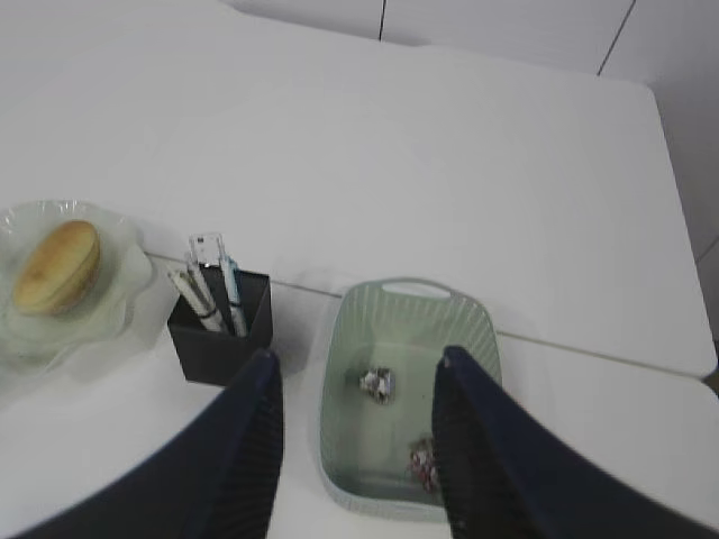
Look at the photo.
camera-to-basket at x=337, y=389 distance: 54.3 cm.
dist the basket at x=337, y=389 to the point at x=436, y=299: 13.1 cm.
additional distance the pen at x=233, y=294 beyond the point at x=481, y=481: 40.4 cm.
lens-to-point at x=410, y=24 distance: 96.0 cm.
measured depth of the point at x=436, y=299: 53.6 cm.
